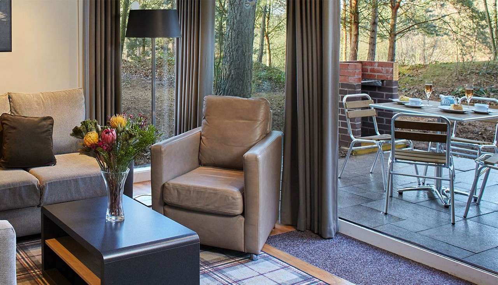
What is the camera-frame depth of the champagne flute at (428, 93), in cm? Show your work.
Edges: (428, 81), (427, 104)
Real span across the view ≈ 13.7 cm
Apparent span = sqrt((428 - 427)^2 + (104 - 81)^2) = 23 px
Focal length ≈ 520 px
Depth = focal length * real span / apparent span = 520 * 13.7 / 23 = 309.7 cm
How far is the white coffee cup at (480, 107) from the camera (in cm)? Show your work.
Edges: (473, 106), (489, 108)
Real span across the view ≈ 8.5 cm
Apparent span = sqrt((489 - 473)^2 + (108 - 106)^2) = 16 px
Depth = focal length * real span / apparent span = 520 * 8.5 / 16 = 276.2 cm
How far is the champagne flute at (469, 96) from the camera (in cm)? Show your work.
Edges: (469, 84), (469, 105)
Real span across the view ≈ 11.8 cm
Apparent span = 105 - 84 = 21 px
Depth = focal length * real span / apparent span = 520 * 11.8 / 21 = 292.2 cm
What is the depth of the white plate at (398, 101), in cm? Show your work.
Edges: (390, 99), (406, 103)
Real span across the view ≈ 10.3 cm
Apparent span = sqrt((406 - 390)^2 + (103 - 99)^2) = 16 px
Depth = focal length * real span / apparent span = 520 * 10.3 / 16 = 334.8 cm
